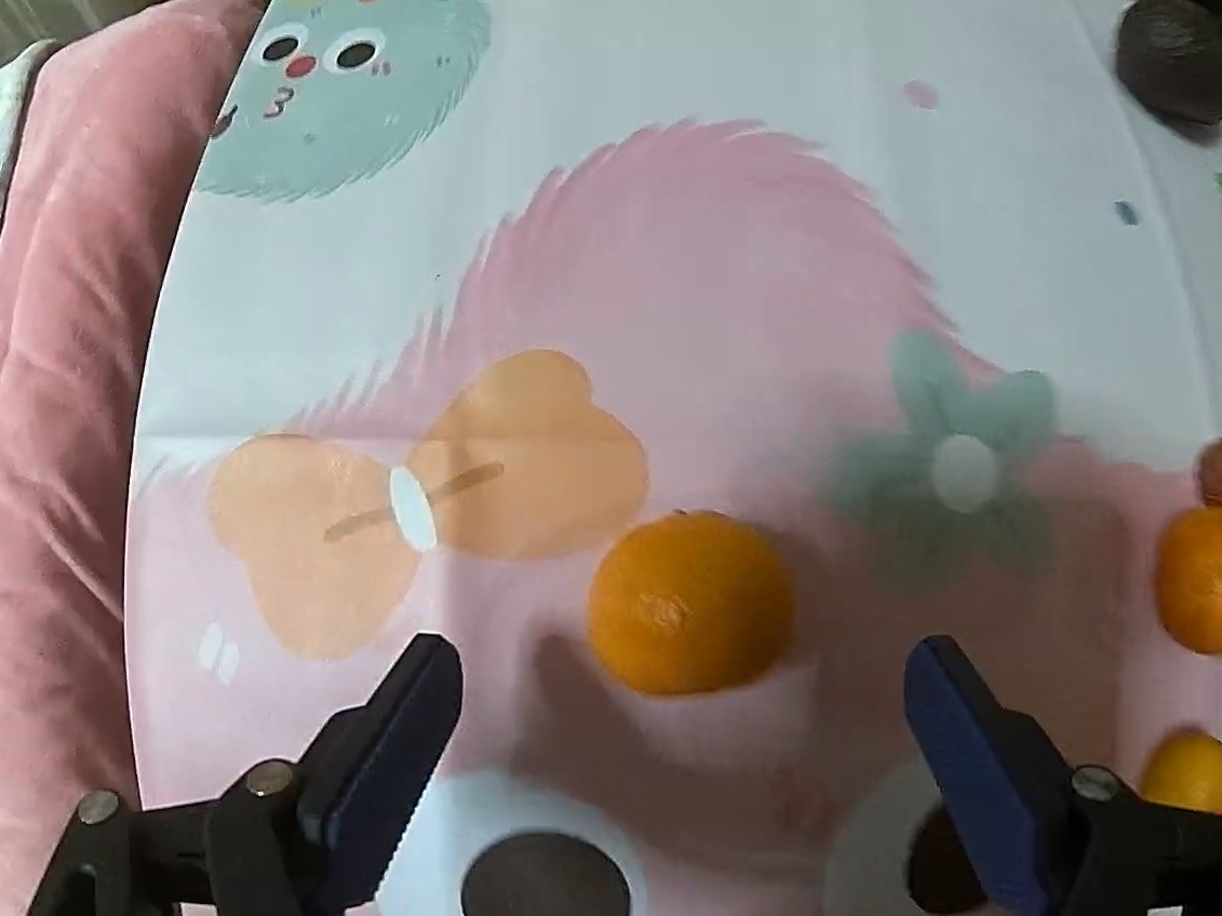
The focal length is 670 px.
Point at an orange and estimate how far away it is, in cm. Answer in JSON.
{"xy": [693, 593], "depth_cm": 11.6}
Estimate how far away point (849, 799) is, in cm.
14.7
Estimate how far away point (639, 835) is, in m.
0.14
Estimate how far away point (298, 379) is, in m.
0.15
